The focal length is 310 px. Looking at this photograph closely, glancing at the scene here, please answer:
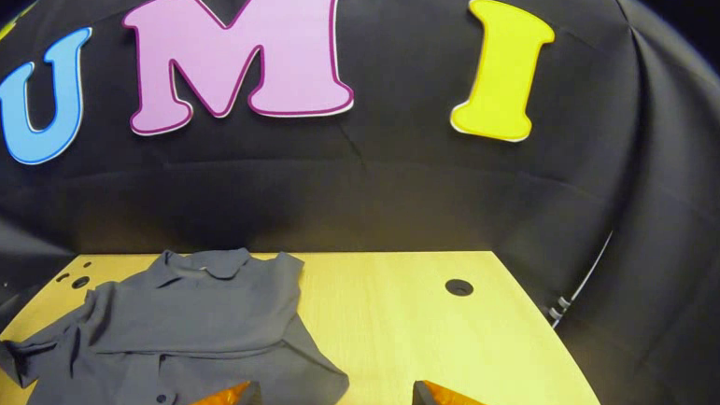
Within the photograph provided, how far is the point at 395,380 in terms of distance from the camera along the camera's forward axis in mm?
323

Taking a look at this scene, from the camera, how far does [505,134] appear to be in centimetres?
49.2

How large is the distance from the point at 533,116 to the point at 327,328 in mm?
561

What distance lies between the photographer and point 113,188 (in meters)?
0.46

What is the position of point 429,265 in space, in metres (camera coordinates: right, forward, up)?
(0.147, 0.606, -0.146)

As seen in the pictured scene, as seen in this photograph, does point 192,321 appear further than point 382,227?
No

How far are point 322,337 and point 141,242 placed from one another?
51.0 cm

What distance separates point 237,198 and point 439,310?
427 millimetres

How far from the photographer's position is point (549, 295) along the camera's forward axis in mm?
662

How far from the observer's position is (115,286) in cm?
43.1

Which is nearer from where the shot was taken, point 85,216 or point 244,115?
point 244,115

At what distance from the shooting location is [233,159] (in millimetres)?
471

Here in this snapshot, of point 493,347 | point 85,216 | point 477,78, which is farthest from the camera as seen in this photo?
point 85,216

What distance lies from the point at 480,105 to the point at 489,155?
0.364 ft

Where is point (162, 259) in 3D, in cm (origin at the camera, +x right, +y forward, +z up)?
(-42.4, 53.5, -12.1)

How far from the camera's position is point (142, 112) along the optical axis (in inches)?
14.89

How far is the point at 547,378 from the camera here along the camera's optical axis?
304 millimetres
